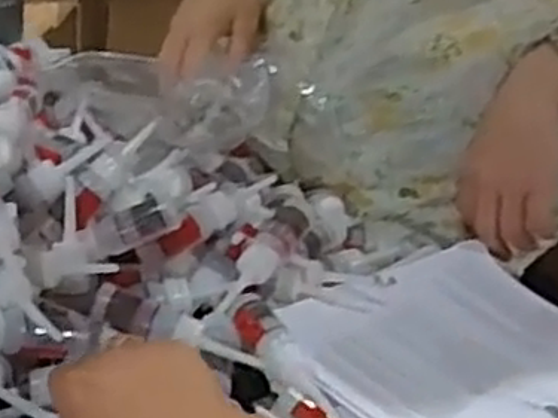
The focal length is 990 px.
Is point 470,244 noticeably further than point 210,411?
Yes

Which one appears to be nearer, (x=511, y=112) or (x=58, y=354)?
(x=58, y=354)

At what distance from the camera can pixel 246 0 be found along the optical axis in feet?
2.80

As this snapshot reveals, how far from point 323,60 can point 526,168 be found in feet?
0.55

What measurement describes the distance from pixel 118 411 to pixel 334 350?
26.0cm

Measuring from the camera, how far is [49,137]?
0.72m

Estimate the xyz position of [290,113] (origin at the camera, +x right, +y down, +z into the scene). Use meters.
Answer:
(0.007, -0.076, 0.835)

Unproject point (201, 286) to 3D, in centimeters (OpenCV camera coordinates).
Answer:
(-5.2, 5.2, 67.3)

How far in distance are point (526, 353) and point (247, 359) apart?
0.669 feet

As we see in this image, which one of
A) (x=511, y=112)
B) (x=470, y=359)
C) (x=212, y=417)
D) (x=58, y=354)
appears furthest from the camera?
(x=511, y=112)

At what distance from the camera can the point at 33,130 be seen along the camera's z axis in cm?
72.2

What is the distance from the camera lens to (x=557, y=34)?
0.76 meters

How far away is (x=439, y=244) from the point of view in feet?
2.76

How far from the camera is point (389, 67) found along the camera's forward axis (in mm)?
787

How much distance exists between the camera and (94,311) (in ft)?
2.02

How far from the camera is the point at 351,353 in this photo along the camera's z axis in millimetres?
675

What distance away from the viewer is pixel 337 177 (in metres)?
0.84

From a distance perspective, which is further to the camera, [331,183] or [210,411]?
[331,183]

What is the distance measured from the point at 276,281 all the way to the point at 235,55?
24.7cm

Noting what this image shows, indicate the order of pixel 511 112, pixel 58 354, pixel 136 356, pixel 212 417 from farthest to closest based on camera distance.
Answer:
pixel 511 112 > pixel 58 354 > pixel 136 356 > pixel 212 417

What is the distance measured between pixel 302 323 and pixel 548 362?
0.536 feet

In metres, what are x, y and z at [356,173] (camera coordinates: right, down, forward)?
(0.058, -0.027, 0.828)

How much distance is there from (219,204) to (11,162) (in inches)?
5.85
